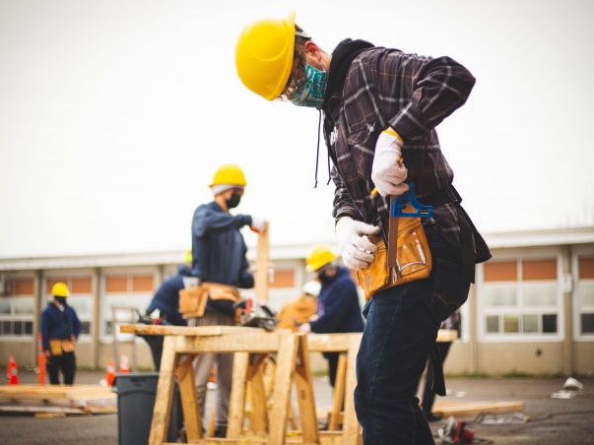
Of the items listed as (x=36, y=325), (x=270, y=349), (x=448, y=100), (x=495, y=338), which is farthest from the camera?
(x=36, y=325)

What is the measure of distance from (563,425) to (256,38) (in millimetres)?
8276

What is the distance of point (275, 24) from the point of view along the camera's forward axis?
11.4ft

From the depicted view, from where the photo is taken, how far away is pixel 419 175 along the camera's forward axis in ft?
10.8

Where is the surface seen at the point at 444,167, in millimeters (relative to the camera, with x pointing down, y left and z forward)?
(-217, -588, 3346)

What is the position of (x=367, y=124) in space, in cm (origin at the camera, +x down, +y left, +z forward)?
(-39, -28, 333)

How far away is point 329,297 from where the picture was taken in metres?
11.2

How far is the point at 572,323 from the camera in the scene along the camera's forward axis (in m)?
26.5

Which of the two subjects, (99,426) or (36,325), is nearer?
(99,426)

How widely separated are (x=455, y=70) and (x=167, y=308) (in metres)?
6.88

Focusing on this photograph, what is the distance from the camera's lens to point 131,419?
24.6 feet

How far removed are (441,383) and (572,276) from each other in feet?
81.7

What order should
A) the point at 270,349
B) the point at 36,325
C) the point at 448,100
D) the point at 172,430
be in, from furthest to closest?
the point at 36,325
the point at 172,430
the point at 270,349
the point at 448,100

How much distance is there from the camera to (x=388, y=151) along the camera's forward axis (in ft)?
9.93

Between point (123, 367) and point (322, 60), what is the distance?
17183 millimetres

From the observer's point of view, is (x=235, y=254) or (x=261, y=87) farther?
(x=235, y=254)

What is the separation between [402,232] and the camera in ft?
10.5

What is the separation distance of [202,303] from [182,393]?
1736 mm

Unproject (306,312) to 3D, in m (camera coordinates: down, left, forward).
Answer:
(1.45, -0.16, 13.59)

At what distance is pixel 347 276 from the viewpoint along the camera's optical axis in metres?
11.7

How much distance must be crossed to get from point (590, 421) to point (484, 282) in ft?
58.0

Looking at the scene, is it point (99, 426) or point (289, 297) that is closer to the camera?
point (99, 426)

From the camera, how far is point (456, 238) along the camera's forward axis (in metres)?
3.27
